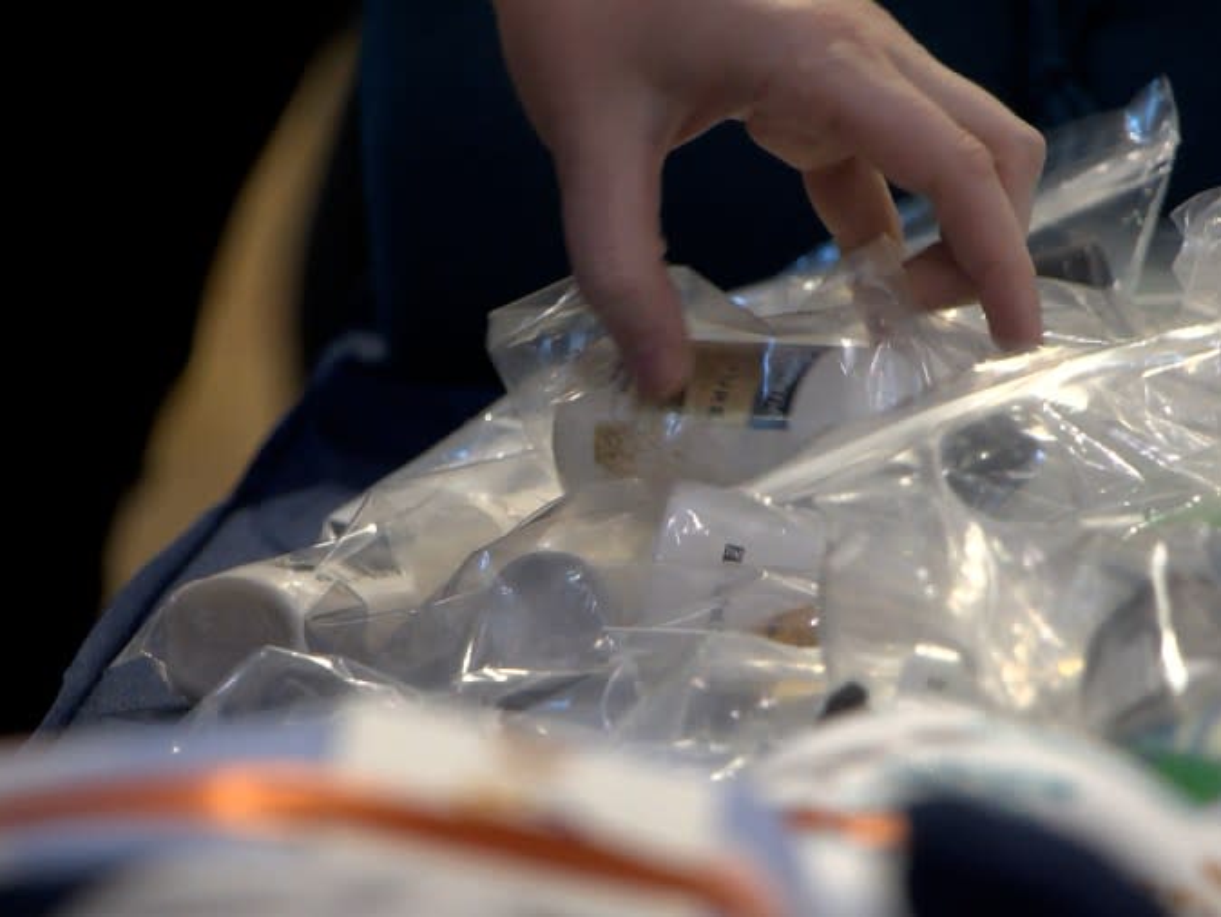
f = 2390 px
The camera is separated from the clear plastic bag located at (729, 377) by 58 cm.
